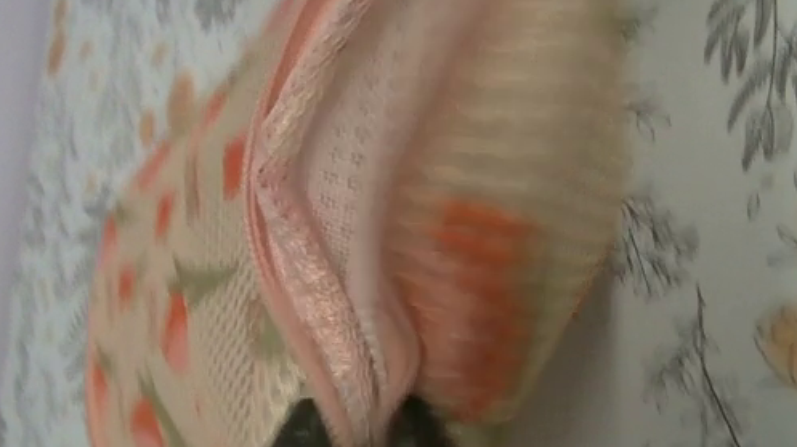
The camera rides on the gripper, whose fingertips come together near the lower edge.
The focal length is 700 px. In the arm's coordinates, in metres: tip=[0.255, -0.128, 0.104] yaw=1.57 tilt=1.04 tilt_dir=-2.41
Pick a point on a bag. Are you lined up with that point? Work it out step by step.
Bag: at (295, 426)
Where the gripper would land if lowered straight down: (690, 409)
Offset right in the picture: about 0.007 m (as if seen from straight overhead; perspective puts the point's pixel left of the landing spot)
Offset up in the picture: about 0.003 m
Picture right, in the arm's axes = (cos(yaw), sin(yaw)) = (cos(1.57), sin(1.57)) = (0.001, 1.000)
Picture up, in the arm's axes = (-sin(yaw), cos(yaw)) = (-1.000, 0.001)
Move = offset right * picture right + offset up * picture up = 0.007 * (0.001, 1.000) + 0.003 * (-1.000, 0.001) = (-0.003, 0.007) m
Goal = tip + move = (0.255, -0.128) + (-0.003, 0.007) = (0.252, -0.121) m
Distance to move = sqrt((-0.003)^2 + 0.007^2) = 0.008 m
Lined up (within 0.02 m)? 0.008 < 0.02, so yes
